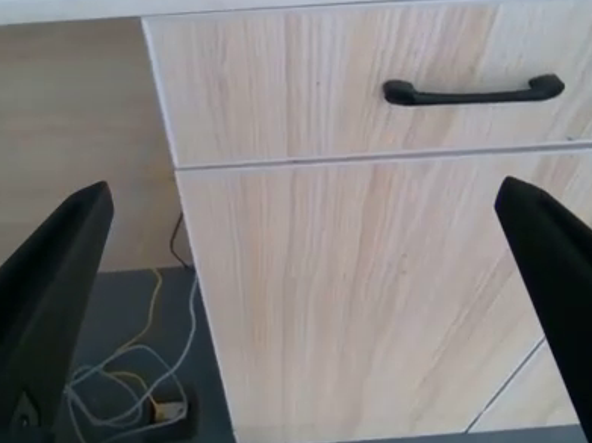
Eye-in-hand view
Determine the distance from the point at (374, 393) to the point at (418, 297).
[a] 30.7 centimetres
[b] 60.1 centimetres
[a] 30.7 centimetres
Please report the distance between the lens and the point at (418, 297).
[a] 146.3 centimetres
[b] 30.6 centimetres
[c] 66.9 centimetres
[c] 66.9 centimetres
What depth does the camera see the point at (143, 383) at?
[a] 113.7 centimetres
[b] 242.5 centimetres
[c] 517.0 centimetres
[a] 113.7 centimetres
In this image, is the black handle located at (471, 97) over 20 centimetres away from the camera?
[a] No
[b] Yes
[b] Yes
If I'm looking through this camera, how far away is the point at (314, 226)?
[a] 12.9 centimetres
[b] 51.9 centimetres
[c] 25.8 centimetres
[b] 51.9 centimetres
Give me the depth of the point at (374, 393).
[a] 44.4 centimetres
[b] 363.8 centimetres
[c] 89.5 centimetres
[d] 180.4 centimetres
[c] 89.5 centimetres
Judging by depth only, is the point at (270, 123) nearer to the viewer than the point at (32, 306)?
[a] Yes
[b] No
[b] No
